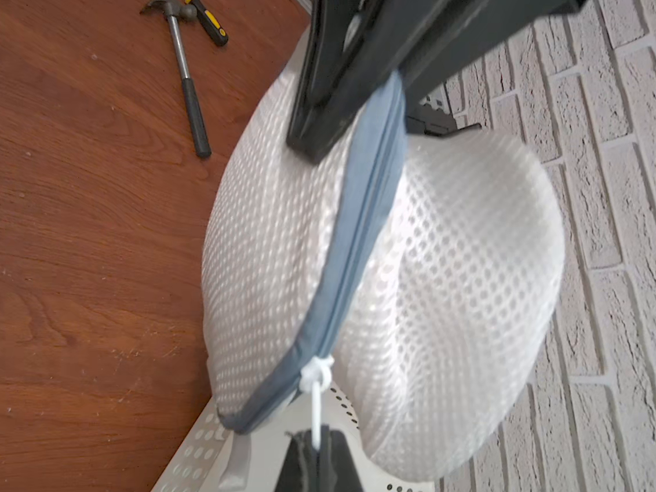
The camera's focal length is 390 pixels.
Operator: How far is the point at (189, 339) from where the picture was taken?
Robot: about 37.1 cm
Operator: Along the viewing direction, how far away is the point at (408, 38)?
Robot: about 8.1 cm
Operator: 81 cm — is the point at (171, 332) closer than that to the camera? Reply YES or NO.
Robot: YES
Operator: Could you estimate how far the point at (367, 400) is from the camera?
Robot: about 11.3 cm
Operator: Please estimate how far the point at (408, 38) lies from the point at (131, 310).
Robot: about 32.6 cm
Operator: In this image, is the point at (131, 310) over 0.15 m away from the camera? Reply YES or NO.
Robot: YES
